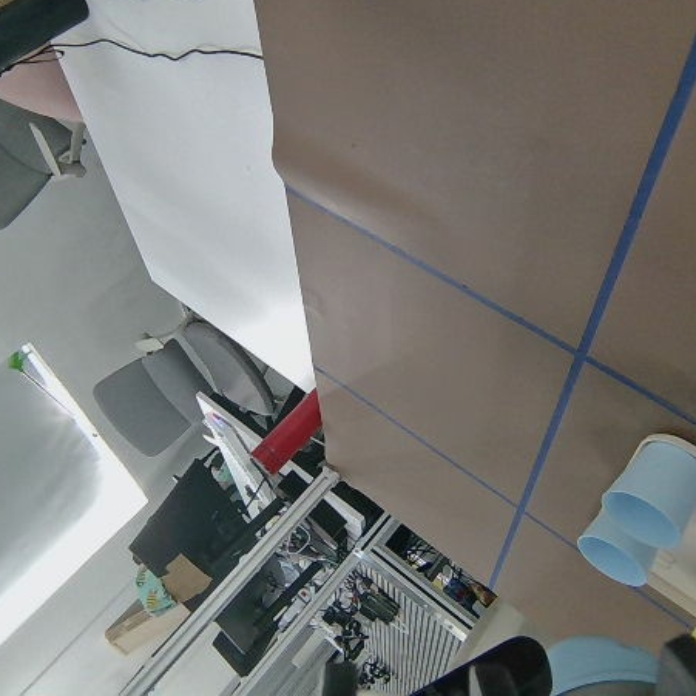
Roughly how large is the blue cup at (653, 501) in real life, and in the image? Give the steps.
Actual span ≈ 9.6 cm
Endpoints: (631, 535), (686, 453)
Span in the image = sqrt((686 - 631)^2 + (535 - 453)^2) = 99 px
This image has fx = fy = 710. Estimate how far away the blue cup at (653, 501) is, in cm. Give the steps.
Depth = focal length * actual span / span in the image = 710 * 9.6 / 99 = 68.8 cm
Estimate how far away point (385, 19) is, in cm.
58.2
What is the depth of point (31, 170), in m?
2.411
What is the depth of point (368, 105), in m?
0.666
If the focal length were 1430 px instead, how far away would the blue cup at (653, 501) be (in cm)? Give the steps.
Depth = focal length * actual span / span in the image = 1430 * 9.6 / 99 = 138.7 cm
